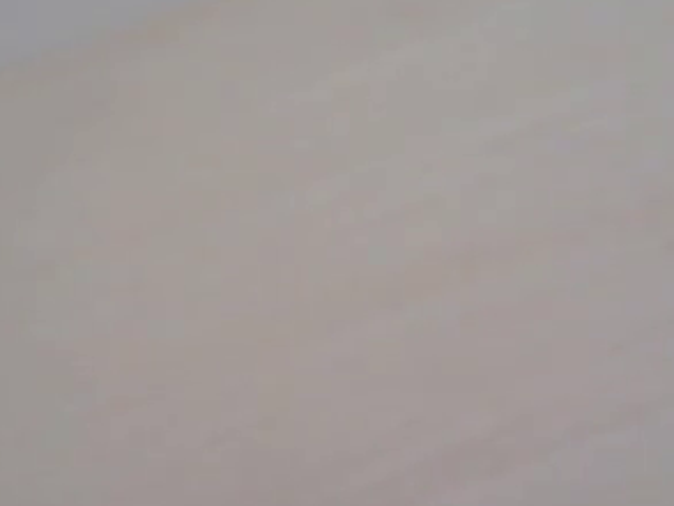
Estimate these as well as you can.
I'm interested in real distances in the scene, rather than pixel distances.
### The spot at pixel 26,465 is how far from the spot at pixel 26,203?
18.4 centimetres

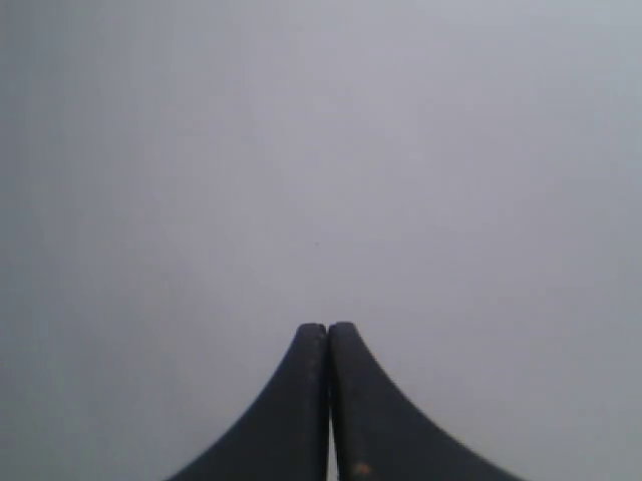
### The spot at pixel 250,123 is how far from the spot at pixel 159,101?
7.1 centimetres

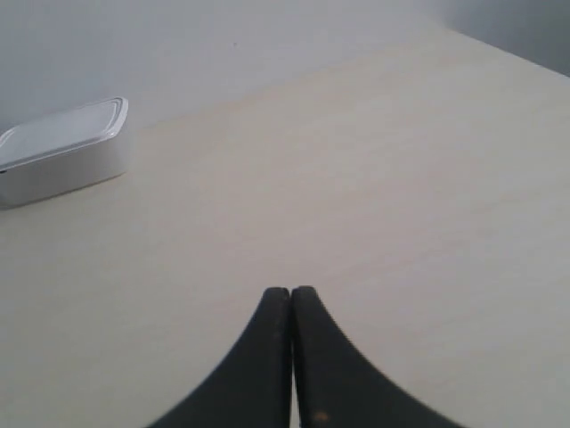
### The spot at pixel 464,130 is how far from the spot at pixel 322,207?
18.2 centimetres

